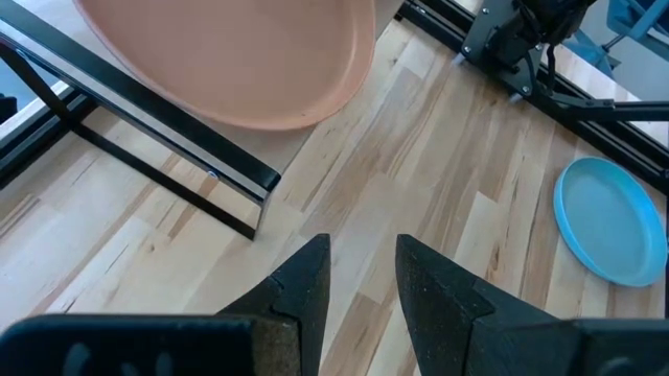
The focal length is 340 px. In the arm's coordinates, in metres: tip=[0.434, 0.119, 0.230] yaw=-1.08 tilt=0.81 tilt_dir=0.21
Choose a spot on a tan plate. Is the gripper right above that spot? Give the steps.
Tan plate: at (258, 63)
Spot straight below the gripper: (279, 310)
Error right in the image ~ -0.043 m
Error up in the image ~ 0.143 m
Image right, in the arm's axes = (cos(yaw), sin(yaw)) = (cos(-1.08), sin(-1.08)) = (0.471, -0.882)
Image up, in the arm's axes = (-sin(yaw), cos(yaw)) = (0.882, 0.471)
Move = error right * image right + error up * image up = -0.043 * (0.471, -0.882) + 0.143 * (0.882, 0.471) = (0.106, 0.105) m
Target = tip + move = (0.434, 0.119) + (0.106, 0.105) = (0.540, 0.224) m
Length of the move = sqrt(0.106**2 + 0.105**2) = 0.149 m
Lined up (within 0.02 m)? 0.149 >= 0.02, so no
